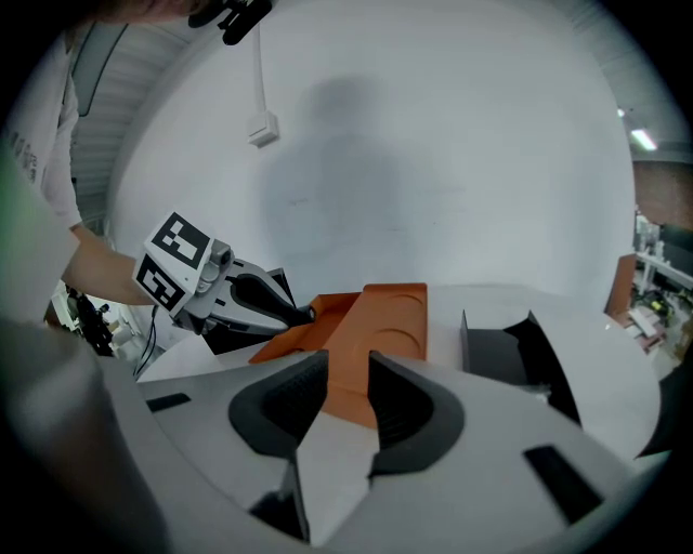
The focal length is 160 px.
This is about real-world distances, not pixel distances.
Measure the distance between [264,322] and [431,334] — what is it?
0.284m

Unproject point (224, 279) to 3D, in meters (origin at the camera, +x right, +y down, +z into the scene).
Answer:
(-0.149, 0.006, 0.171)

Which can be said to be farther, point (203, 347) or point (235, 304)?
point (203, 347)

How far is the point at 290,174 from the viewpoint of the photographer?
428 mm

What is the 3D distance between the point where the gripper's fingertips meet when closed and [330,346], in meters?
0.119

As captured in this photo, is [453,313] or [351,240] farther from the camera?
[351,240]

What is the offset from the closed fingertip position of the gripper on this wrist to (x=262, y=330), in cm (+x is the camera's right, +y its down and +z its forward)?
(-9.6, 1.4, 7.2)

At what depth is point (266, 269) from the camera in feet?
1.829

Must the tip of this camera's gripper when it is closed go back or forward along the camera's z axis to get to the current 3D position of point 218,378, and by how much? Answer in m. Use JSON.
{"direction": "back", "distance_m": 0.048}

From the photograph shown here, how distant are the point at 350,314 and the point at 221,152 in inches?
28.58

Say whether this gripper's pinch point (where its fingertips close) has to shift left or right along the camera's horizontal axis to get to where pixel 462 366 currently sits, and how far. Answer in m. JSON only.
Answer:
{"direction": "right", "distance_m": 0.182}

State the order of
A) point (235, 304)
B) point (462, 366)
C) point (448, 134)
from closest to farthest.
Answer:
point (235, 304), point (462, 366), point (448, 134)

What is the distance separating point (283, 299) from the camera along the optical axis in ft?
0.748

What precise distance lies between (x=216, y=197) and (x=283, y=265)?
15.71 inches

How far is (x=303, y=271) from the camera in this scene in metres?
0.529

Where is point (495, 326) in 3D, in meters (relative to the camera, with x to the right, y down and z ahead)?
(0.291, 0.102, 0.252)

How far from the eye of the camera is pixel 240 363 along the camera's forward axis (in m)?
0.294

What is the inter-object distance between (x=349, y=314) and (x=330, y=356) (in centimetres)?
9.6

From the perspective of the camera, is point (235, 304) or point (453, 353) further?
point (453, 353)

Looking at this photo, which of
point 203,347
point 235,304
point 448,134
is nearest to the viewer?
point 235,304

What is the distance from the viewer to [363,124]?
34.6cm

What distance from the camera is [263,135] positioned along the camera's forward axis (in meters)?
0.365

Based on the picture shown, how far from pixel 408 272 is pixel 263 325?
40.4cm

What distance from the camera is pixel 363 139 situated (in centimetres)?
36.1

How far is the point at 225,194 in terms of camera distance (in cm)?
48.8

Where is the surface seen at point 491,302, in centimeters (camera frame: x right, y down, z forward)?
(35.1, 6.9, 32.5)

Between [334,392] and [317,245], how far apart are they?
40.7cm
